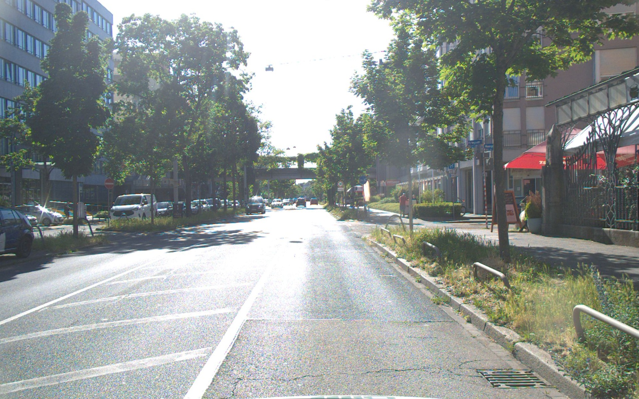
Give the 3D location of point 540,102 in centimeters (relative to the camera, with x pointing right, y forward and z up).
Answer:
(1324, 3290, 547)

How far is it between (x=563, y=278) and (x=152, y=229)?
957 inches

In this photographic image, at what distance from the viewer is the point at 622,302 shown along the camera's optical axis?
5286 mm

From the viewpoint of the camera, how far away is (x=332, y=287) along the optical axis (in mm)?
9476

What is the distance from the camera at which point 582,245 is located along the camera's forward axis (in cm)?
1210

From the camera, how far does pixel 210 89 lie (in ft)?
119

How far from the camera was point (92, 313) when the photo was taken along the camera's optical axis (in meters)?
7.32

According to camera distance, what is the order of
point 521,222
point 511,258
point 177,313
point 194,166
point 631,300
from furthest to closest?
1. point 194,166
2. point 521,222
3. point 511,258
4. point 177,313
5. point 631,300

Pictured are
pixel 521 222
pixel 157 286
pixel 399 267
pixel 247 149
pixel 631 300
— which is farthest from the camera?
pixel 247 149

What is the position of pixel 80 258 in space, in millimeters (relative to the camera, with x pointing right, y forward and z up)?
(-7022, 15469, -1714)

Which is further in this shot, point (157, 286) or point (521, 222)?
point (521, 222)

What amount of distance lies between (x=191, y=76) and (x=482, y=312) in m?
32.7

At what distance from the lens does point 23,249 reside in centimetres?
1527

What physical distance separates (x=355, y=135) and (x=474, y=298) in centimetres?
3212

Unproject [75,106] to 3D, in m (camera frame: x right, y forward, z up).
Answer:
(-8.98, 19.34, 3.08)

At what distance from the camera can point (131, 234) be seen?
26.4 meters

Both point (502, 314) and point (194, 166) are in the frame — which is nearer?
point (502, 314)

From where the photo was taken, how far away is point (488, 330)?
21.3 ft

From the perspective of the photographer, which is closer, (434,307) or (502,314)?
(502,314)

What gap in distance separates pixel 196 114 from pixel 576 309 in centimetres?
3301

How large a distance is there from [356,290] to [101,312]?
4.07 meters

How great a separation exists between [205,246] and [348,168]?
24.2m

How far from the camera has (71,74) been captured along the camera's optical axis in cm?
1967
